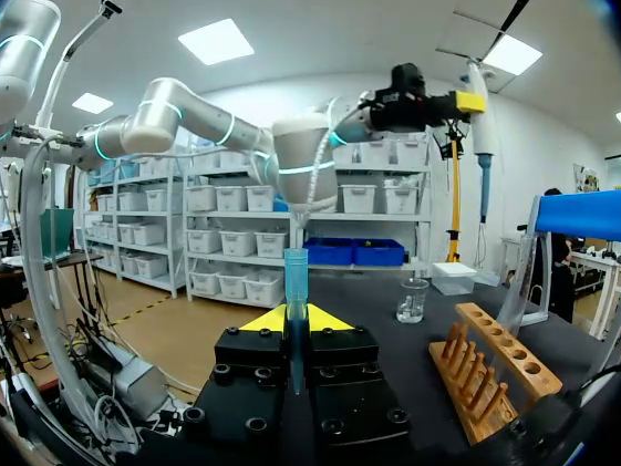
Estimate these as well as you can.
I'd like the distance from the camera to the surface at (x=304, y=30). Report lengths in meters. Just the number.
=> 1.54
I'm wondering how far the surface at (x=359, y=83) is from the surface at (x=264, y=343). Report lengths in meters. Just the number.
=> 2.86
What's the z-distance of the surface at (x=359, y=83) from the camera in meters? Just the number.
=> 2.26
What depth does the camera see the surface at (x=211, y=237) at in meters? Just the number.
=> 2.17
What depth does the camera see the surface at (x=436, y=218) at in meters? Just the number.
=> 2.25
